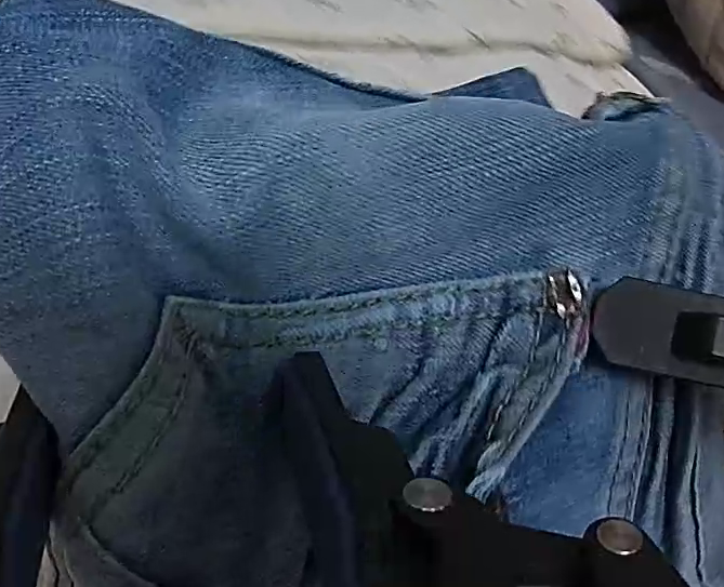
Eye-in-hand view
What's the camera's distance to the surface at (410, 227)?
Answer: about 4.9 in
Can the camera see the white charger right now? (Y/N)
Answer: N
Do you have the jeans in sight? (Y/N)
Answer: Y
